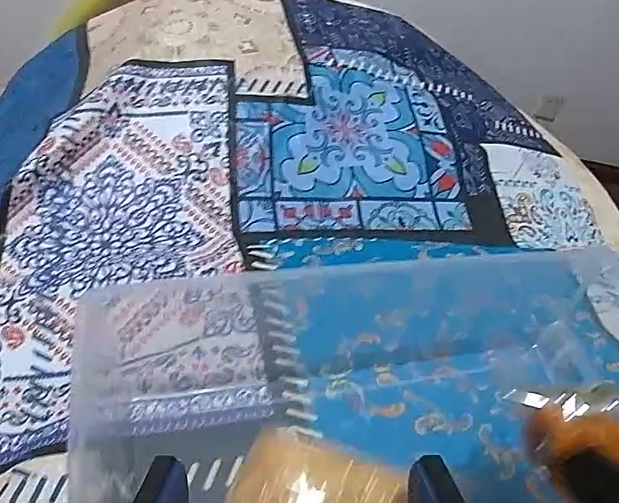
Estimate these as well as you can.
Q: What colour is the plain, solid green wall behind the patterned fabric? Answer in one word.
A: Grey
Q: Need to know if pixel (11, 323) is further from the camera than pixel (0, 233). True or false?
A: False
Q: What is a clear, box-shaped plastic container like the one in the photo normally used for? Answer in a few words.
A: Storing or holding things
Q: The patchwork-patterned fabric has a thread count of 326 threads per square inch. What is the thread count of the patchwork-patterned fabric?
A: The fabric has a thread count of 326 threads per square inch.
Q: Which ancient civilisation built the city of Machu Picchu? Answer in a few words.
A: The Inca
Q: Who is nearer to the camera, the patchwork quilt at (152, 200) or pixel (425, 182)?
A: patchwork quilt at (152, 200)
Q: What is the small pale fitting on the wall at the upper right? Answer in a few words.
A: A wall outlet or switch
